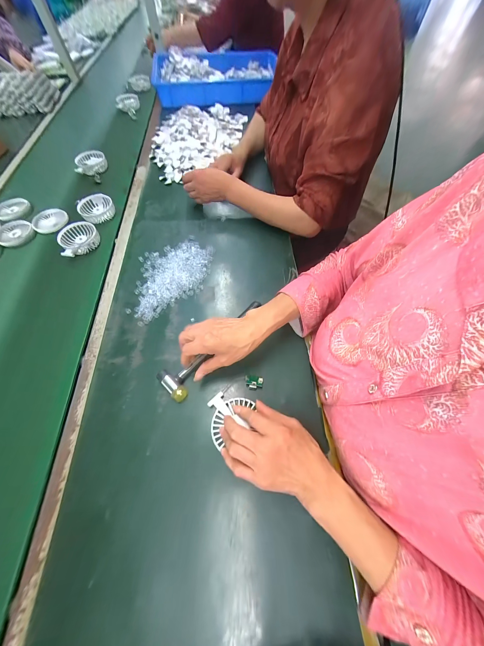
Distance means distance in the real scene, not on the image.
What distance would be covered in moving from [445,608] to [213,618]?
0.244 meters

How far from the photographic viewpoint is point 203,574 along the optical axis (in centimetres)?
27.1

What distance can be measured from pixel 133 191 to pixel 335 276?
25.05 inches

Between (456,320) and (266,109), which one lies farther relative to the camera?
(266,109)

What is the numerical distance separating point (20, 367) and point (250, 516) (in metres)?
0.718

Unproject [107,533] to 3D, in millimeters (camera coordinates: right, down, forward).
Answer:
(-180, 282, 292)

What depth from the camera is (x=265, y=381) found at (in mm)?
459

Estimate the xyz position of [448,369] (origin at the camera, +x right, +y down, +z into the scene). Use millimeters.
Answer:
(165, 37, 174)

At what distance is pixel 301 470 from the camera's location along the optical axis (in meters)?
0.268

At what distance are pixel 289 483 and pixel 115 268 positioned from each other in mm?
544

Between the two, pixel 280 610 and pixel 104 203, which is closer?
pixel 280 610

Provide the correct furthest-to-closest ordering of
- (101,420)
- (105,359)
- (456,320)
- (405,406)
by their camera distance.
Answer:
(105,359), (101,420), (405,406), (456,320)

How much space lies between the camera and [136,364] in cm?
40.4

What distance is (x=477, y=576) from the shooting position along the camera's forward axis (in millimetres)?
177

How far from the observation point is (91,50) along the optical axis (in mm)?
1212

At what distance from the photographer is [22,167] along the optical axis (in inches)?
29.84

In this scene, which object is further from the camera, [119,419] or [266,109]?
[266,109]

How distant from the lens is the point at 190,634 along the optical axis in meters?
0.249

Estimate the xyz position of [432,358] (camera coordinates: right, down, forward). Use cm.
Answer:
(16.7, 3.1, 19.2)

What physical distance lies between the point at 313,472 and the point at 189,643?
0.767 ft

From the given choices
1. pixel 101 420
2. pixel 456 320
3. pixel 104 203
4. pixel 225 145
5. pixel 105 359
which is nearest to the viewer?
pixel 456 320

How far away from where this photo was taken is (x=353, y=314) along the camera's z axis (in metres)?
0.283

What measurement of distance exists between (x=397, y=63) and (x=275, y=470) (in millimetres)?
741
